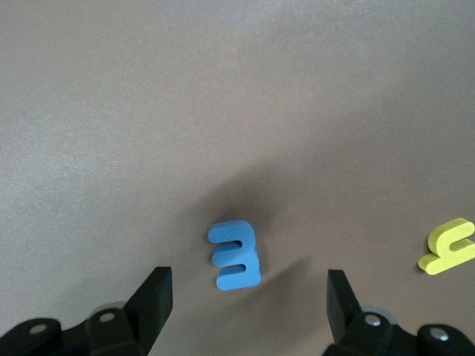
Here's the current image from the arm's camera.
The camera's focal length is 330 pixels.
Ignore everything else; how wide is the blue m-shaped letter? (Unit: mm)
22 mm.
What's the distance to the blue m-shaped letter from the camera position? (Unit: mm)
174 mm.
